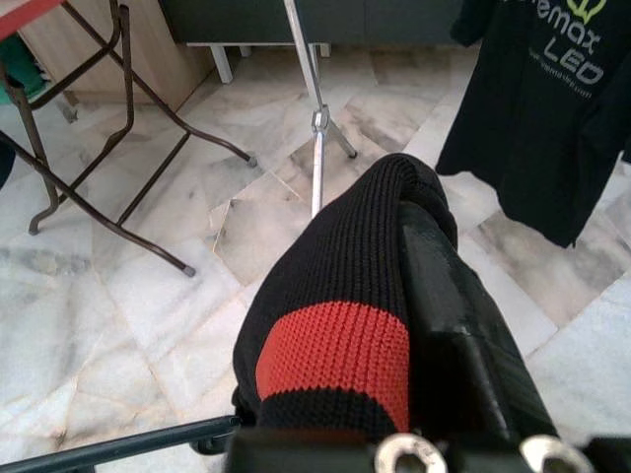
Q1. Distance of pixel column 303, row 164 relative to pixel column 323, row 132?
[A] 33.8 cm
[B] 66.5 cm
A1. A

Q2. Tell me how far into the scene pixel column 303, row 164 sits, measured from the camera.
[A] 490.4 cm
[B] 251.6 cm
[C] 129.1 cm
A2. C

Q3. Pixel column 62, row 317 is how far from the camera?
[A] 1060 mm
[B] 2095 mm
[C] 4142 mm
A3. A

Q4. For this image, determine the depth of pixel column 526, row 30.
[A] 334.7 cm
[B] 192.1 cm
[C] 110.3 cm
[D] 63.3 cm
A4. D

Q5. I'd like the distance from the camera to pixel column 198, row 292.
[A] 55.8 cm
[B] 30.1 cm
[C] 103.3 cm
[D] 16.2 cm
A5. C

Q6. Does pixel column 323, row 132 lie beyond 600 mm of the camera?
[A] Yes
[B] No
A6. A

